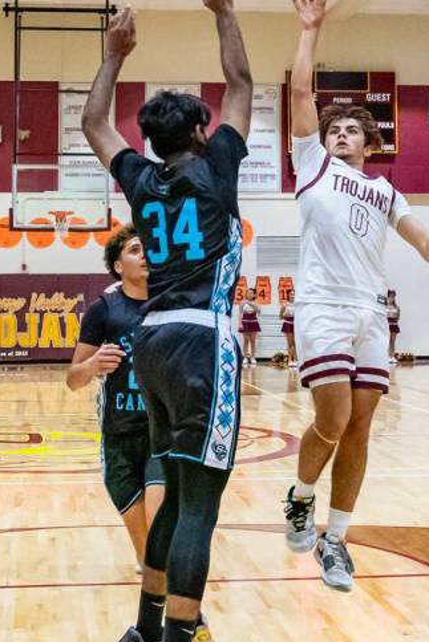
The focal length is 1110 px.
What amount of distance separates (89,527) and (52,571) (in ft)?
3.96

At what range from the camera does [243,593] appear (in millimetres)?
5548

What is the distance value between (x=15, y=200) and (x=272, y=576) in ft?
51.2

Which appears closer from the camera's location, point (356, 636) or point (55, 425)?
point (356, 636)

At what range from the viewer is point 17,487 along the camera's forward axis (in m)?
8.93

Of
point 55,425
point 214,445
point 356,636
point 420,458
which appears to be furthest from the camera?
point 55,425

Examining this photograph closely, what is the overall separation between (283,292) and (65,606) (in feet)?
61.0

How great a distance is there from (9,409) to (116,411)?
1001cm

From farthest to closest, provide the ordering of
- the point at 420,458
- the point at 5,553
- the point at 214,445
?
1. the point at 420,458
2. the point at 5,553
3. the point at 214,445

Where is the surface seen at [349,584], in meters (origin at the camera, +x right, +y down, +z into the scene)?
(0.56, 1.09, 4.72)

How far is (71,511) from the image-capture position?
25.8 feet

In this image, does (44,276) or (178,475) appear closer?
(178,475)

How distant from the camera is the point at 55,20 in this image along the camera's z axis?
22.9m

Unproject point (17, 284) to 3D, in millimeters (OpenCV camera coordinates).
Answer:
(-4032, -749, 22749)

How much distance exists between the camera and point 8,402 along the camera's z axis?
50.8 feet

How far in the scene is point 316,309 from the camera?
489 cm

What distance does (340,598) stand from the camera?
5.44 metres

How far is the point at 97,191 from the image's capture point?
902 inches

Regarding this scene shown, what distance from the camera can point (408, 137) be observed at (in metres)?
24.3

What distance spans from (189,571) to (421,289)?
21710mm

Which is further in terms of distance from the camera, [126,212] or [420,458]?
[126,212]

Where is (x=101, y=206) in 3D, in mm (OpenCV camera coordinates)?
(-2125, -2161, 20820)

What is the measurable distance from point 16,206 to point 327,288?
54.2 ft
